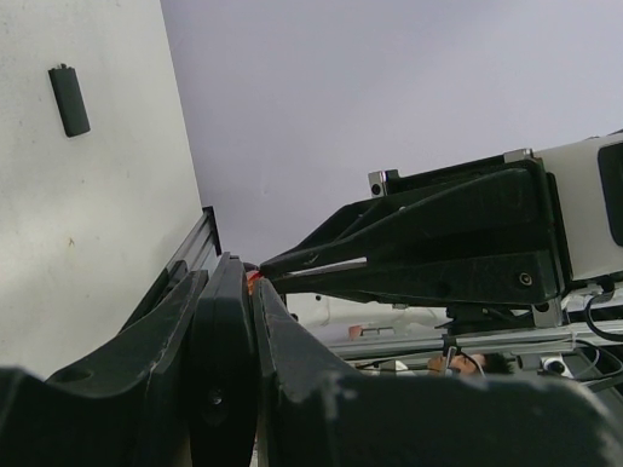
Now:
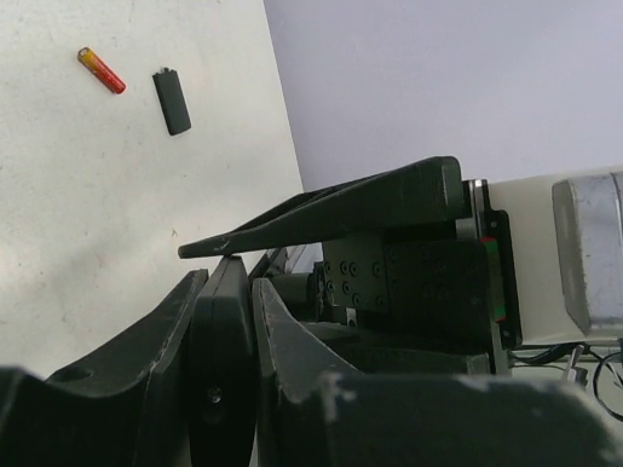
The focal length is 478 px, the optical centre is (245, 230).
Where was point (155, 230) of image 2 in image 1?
[50, 238]
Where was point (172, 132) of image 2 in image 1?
[69, 133]
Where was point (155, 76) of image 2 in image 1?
[51, 72]
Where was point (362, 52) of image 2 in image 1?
[259, 70]
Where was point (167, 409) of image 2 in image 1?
on the gripper
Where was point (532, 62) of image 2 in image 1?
[411, 89]
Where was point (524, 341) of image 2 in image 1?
moved
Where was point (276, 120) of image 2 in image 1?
[175, 132]
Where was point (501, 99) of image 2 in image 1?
[385, 122]
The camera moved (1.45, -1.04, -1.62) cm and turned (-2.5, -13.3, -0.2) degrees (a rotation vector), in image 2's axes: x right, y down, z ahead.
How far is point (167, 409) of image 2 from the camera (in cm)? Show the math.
Same point in image 1: it moves with the camera, so can't triangulate
Depth by eye ≈ 8.4 cm
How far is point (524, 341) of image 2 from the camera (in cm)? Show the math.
Same point in image 1: it moved, so can't triangulate
Depth by eye ≈ 17.0 cm
